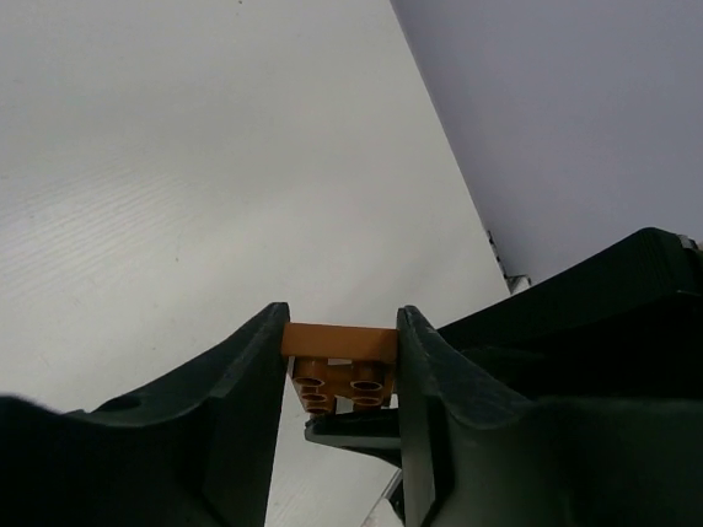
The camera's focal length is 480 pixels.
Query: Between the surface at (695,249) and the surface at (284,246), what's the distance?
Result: Close to 31.3 cm.
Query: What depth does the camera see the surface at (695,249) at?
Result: It's roughly 13.2 cm from the lens.
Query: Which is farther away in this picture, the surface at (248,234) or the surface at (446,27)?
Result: The surface at (446,27) sits farther back.
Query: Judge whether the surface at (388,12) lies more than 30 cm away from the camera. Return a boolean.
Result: true
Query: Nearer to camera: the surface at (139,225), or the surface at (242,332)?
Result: Should be the surface at (242,332).
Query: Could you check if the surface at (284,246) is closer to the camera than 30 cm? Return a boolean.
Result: false
